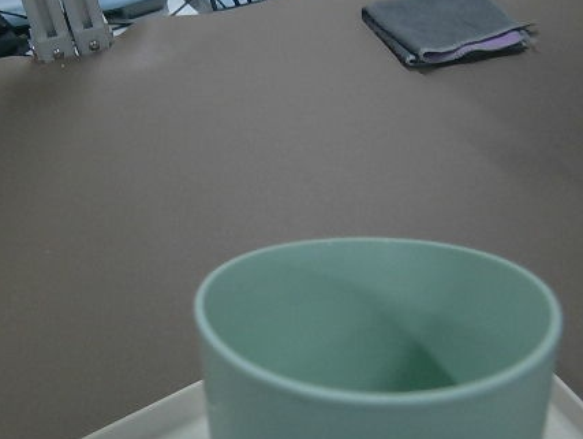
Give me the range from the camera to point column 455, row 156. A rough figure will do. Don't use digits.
forty-five centimetres
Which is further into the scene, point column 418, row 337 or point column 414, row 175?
point column 414, row 175
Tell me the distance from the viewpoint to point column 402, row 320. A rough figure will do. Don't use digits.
seventeen centimetres
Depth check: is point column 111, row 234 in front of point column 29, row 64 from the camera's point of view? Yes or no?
yes
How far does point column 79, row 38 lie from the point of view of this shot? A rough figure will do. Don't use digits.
fifty-nine centimetres
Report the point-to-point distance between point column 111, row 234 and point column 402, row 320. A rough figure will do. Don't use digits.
twenty-nine centimetres
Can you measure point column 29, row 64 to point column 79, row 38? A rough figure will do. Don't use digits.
five centimetres
